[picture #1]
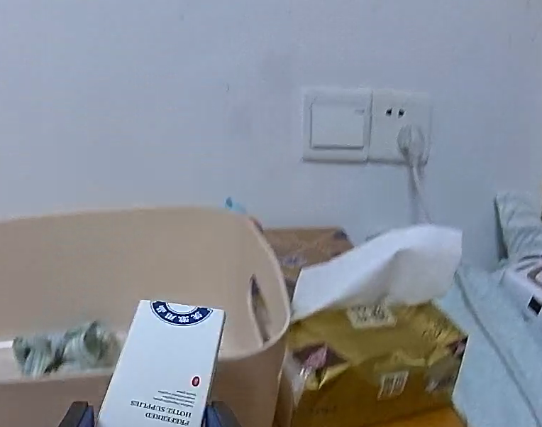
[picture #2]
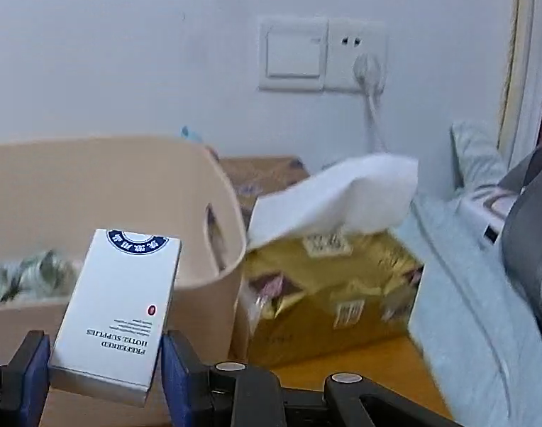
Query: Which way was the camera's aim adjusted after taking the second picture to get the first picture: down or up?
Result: Up.
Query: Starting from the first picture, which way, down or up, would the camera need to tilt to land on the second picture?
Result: Down.
